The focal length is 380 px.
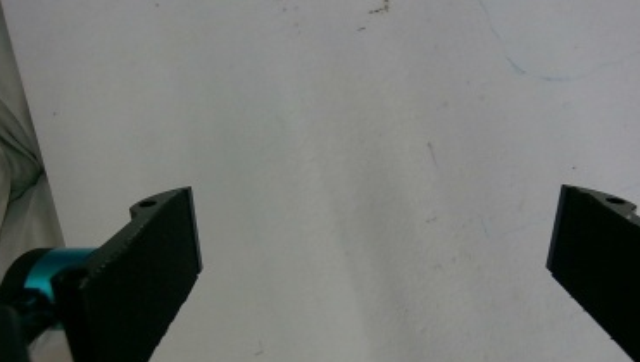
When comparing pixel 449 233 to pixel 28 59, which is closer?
pixel 449 233

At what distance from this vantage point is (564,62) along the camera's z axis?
21.9 centimetres

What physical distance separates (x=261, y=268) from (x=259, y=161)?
0.216 feet

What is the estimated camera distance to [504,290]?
8.45 inches

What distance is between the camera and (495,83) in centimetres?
22.3

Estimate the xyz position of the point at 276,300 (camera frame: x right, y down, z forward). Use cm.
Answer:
(-2.6, 7.3, 22.9)

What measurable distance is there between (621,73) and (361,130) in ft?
0.520

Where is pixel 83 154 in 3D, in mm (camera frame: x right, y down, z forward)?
(-154, -18, 249)

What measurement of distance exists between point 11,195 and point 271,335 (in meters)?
0.352

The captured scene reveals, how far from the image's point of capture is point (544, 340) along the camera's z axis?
211 mm

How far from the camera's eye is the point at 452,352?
21.6cm

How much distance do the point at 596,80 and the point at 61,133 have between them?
0.339 meters

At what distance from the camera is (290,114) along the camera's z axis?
0.774 ft

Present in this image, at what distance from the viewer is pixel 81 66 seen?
254 mm

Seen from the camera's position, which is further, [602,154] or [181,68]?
[181,68]

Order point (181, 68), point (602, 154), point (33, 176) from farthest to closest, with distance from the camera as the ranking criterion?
point (33, 176) > point (181, 68) > point (602, 154)

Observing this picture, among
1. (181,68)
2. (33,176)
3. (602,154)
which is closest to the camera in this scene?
(602,154)

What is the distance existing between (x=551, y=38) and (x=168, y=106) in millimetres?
243

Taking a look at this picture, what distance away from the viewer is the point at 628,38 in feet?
0.709

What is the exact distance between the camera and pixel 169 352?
23.4 centimetres

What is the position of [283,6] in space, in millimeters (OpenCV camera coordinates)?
(-23, -113, 241)

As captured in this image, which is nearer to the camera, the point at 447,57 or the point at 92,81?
the point at 447,57

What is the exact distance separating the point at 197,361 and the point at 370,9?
244mm
